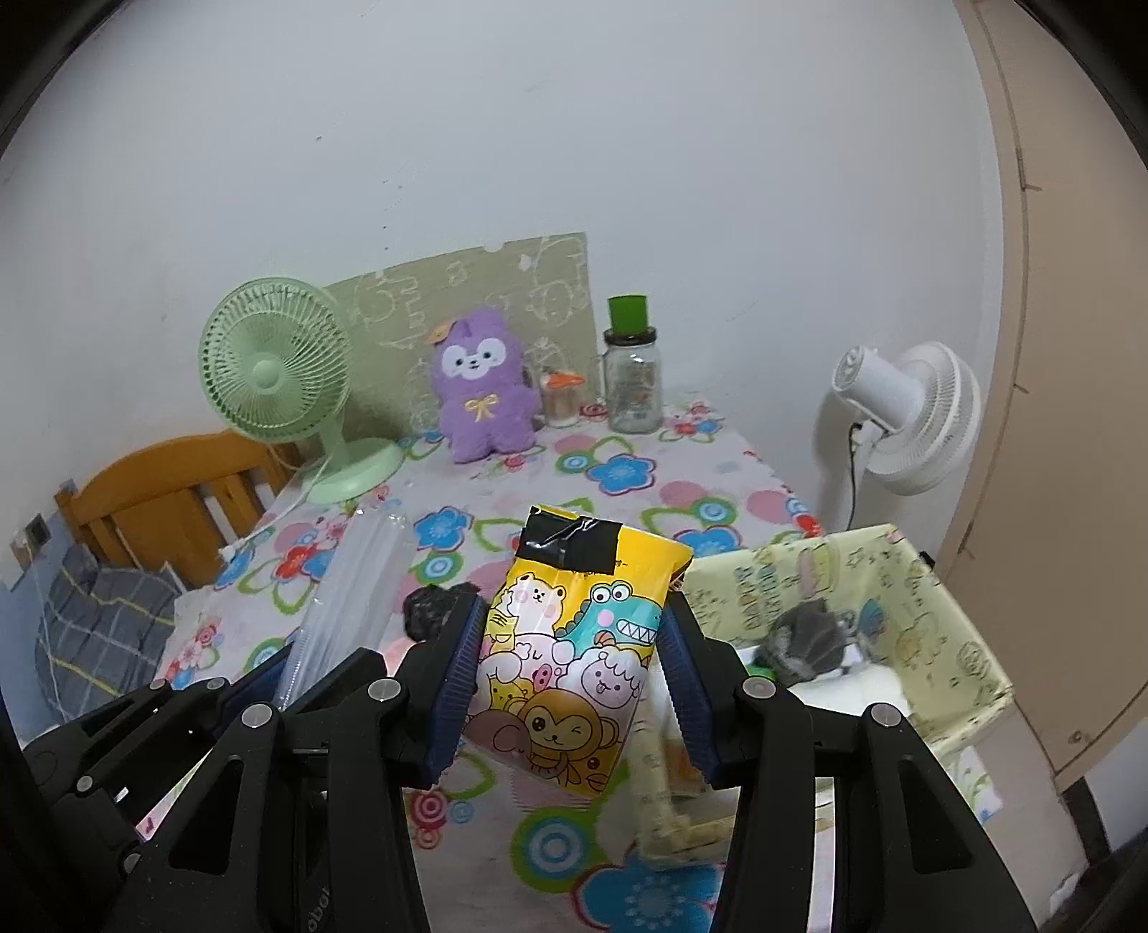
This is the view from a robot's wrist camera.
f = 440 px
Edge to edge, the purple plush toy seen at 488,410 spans 12.6 centimetres.
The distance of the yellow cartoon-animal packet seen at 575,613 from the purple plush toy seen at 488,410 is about 50.3 centimetres.
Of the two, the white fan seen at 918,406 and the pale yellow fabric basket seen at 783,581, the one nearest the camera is the pale yellow fabric basket.
